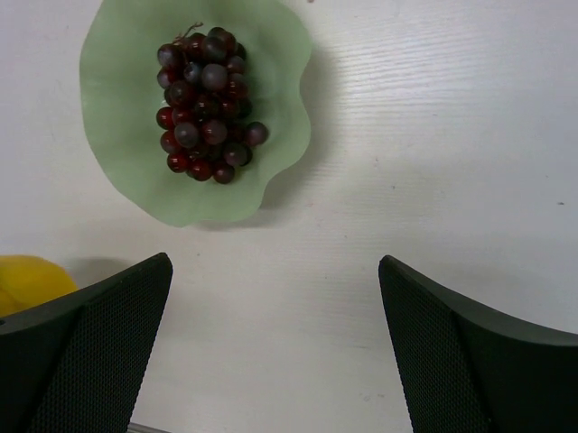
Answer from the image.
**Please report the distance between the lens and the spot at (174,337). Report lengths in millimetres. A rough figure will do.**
423 mm

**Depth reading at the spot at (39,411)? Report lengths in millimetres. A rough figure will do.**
73 mm

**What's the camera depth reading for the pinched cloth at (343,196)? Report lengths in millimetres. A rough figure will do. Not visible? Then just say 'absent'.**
absent

